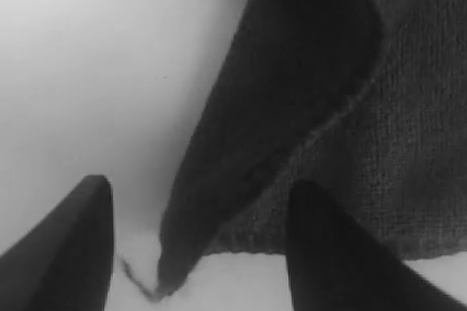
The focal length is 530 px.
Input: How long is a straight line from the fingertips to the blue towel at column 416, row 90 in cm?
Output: 6.3
